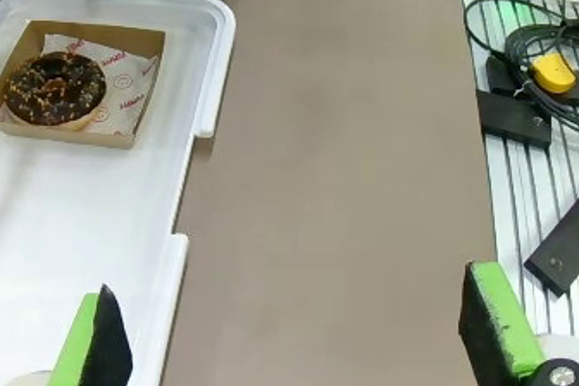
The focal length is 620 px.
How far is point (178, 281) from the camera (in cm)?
44.3
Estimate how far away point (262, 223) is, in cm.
50.2
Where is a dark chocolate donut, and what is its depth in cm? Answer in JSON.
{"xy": [56, 88], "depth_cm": 55.1}
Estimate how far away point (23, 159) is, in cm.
53.1
